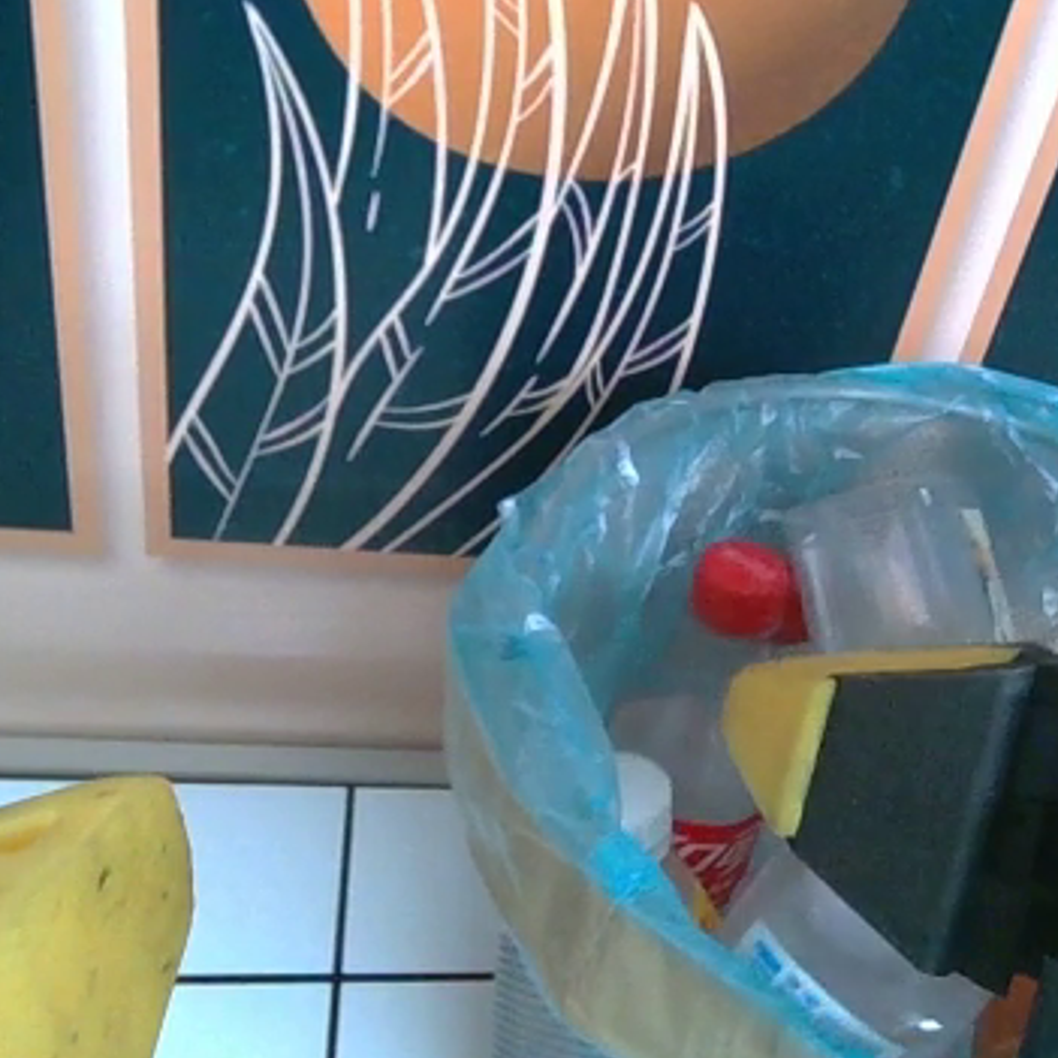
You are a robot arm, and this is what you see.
The real-world width of the red cap is close to 3.6 cm.
The wooden ledge near (31, 655) and the red cap near (749, 589) sit about 37.7 cm from each other.
As far as I can tell, the wooden ledge is 56.5 cm from the camera.
